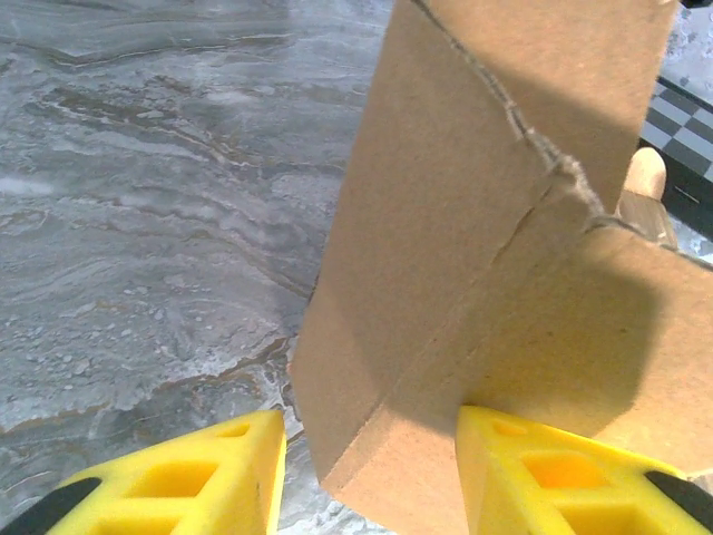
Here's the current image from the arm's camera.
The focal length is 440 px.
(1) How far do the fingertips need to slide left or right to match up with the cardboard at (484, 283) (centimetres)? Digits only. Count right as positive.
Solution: 2.0
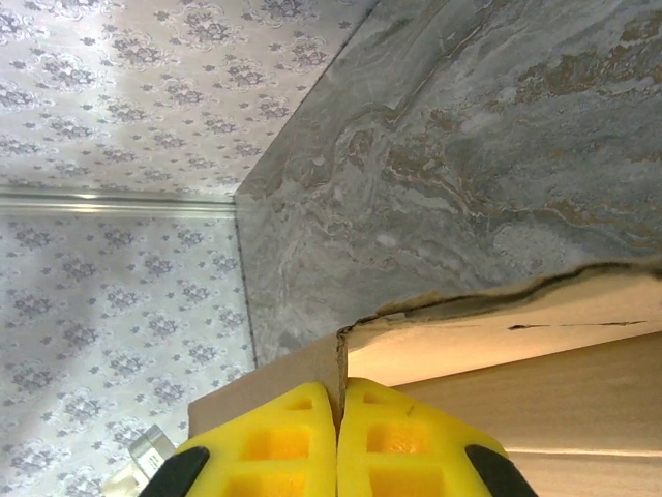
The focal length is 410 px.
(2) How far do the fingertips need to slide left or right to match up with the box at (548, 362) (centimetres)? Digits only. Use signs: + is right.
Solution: 11.1
